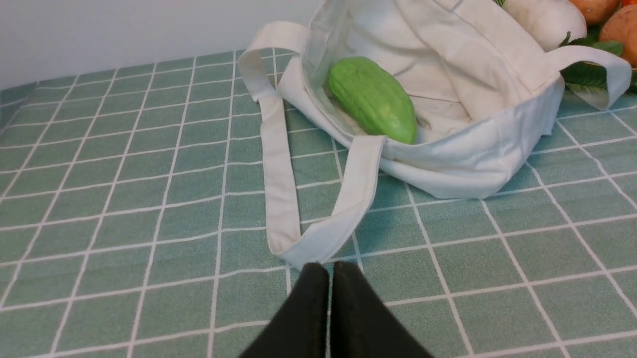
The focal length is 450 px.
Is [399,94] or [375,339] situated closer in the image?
[375,339]

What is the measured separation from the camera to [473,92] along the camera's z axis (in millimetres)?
388

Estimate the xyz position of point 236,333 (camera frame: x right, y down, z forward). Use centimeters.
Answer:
(-4.9, 8.7, 26.4)

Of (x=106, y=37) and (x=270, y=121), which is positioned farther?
(x=106, y=37)

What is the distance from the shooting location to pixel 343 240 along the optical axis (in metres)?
0.273

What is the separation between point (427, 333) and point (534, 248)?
0.096m

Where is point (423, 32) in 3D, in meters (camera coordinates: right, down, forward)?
(0.097, -0.144, 0.428)

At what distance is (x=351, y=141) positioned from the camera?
32.7 centimetres

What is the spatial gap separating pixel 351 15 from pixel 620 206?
279mm

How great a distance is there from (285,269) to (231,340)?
0.056 m

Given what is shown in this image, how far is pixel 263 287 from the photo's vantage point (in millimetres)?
286

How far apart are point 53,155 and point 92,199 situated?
0.087 metres

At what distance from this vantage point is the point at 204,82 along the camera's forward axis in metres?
0.486

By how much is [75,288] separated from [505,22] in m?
0.386

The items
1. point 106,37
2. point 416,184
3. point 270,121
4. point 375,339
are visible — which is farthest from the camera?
point 106,37

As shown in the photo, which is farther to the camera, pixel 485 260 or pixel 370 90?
pixel 370 90

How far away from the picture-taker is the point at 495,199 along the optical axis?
32.4cm

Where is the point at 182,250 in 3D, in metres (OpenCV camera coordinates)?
(-0.096, 0.046, 0.313)

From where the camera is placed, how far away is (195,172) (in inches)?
14.73

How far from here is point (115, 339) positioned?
0.267m

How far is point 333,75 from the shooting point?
39.5 cm

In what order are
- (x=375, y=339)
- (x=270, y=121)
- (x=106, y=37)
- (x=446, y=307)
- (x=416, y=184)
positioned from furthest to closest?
(x=106, y=37) → (x=270, y=121) → (x=416, y=184) → (x=446, y=307) → (x=375, y=339)

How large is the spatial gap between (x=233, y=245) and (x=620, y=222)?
261mm
